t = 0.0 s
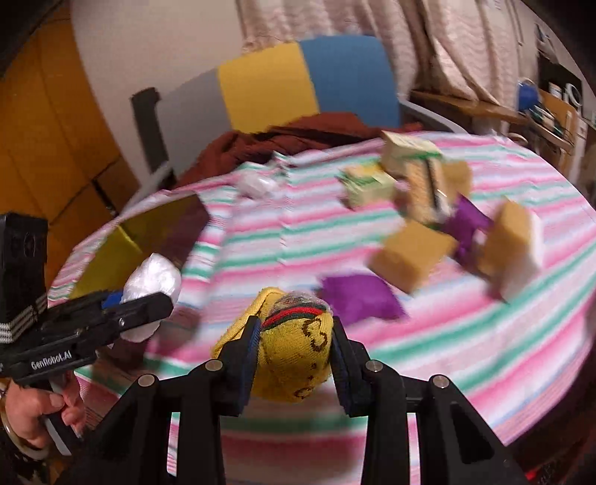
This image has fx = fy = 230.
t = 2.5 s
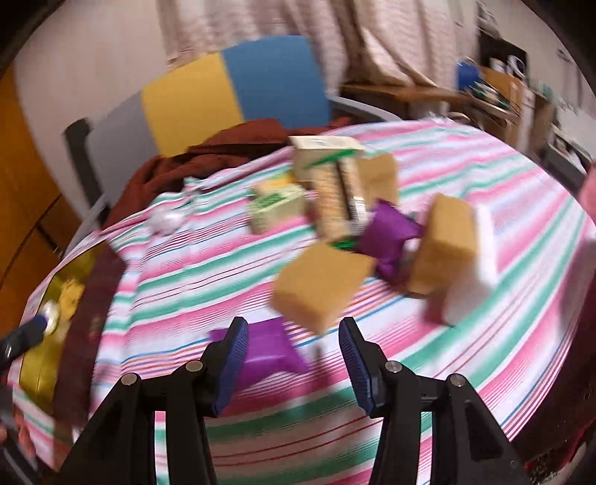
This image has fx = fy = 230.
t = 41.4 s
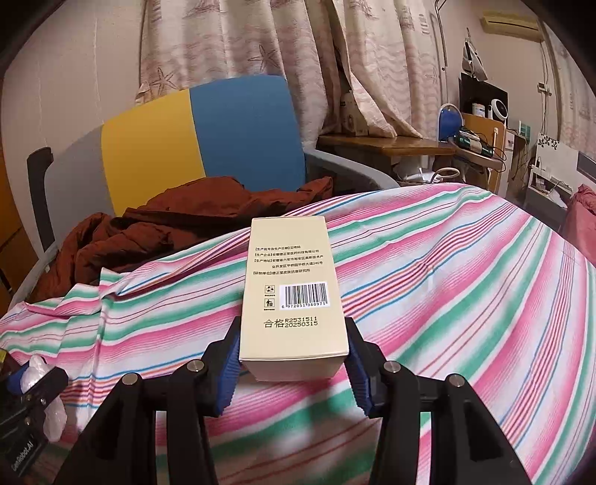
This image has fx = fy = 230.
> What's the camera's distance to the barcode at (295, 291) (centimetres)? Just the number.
11.7
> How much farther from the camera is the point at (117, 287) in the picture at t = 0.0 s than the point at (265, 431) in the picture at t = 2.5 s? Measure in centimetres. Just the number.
24.4
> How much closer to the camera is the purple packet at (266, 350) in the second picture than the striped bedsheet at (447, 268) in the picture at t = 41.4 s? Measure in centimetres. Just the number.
6.3
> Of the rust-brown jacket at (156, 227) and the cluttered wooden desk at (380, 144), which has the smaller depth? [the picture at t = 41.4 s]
rust-brown jacket
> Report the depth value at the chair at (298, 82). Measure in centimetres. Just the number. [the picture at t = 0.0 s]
74.0
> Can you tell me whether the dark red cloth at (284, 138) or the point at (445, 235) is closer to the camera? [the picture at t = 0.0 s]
point at (445, 235)
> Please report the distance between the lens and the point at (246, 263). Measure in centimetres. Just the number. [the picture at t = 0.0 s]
26.9
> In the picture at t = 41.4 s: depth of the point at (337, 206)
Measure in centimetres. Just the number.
29.9
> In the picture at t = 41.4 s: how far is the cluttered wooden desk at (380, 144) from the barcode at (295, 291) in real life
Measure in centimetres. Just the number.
82.7
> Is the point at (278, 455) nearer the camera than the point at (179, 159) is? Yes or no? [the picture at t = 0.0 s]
Yes.
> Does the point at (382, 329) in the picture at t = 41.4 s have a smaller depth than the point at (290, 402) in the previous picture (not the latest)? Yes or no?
No.
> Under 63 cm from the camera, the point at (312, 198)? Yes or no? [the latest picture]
Yes.
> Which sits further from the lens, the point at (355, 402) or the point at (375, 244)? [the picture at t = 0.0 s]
point at (375, 244)
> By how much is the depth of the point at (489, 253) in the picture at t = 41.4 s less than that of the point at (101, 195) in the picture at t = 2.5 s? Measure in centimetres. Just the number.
57.4
